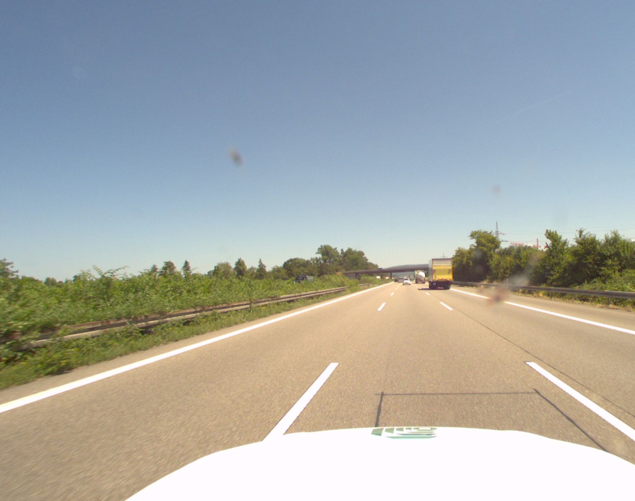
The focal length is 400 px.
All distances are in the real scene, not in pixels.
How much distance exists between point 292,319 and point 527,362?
10433mm

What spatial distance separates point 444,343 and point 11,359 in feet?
25.3

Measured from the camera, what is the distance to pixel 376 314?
16608mm

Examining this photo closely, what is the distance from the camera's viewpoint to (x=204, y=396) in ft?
18.5

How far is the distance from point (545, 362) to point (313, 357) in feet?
14.0

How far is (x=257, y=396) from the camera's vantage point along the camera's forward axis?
5.50 meters

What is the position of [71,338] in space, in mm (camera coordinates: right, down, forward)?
(-4467, 1664, 8556)

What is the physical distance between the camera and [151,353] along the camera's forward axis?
934cm

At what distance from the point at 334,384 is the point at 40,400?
147 inches

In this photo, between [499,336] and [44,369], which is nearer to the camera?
[44,369]

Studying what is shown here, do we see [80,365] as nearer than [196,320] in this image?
Yes

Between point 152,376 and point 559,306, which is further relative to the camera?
point 559,306

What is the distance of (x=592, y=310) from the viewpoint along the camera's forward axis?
584 inches

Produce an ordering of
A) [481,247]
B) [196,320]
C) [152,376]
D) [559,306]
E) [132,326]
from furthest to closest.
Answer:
[481,247] > [559,306] > [196,320] > [132,326] > [152,376]

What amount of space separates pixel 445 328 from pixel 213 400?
791cm

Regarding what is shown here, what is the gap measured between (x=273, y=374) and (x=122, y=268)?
6887 mm

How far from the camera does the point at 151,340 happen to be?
1038cm

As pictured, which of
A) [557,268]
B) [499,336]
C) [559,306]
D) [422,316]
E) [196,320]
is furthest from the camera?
[557,268]

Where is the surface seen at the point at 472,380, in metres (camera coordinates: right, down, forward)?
(2.27, 1.88, 5.46)

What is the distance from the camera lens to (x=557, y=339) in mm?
8479

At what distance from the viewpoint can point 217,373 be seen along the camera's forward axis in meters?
7.01

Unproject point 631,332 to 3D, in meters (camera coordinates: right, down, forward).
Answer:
(8.02, 2.07, 8.82)

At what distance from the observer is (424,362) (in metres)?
6.83
